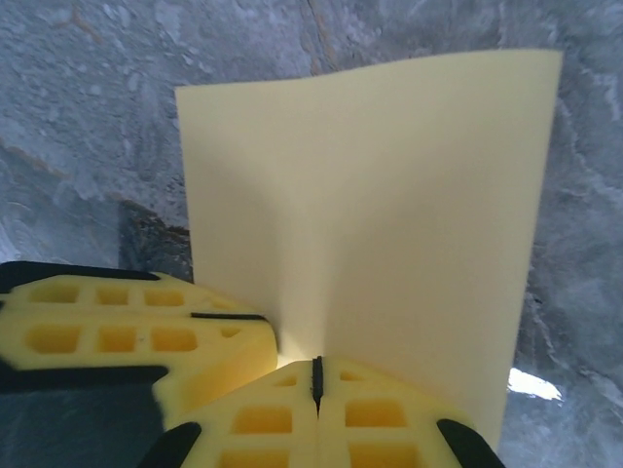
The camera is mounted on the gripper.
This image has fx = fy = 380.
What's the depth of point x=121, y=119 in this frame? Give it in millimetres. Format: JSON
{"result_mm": 114}

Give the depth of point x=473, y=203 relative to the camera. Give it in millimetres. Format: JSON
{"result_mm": 78}

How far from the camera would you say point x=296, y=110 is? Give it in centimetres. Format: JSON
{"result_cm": 9.0}

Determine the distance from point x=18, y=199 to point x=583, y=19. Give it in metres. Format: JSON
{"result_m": 0.181}

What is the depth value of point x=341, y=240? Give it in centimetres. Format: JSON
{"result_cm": 9.1}

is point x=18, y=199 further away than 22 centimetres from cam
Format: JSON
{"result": false}

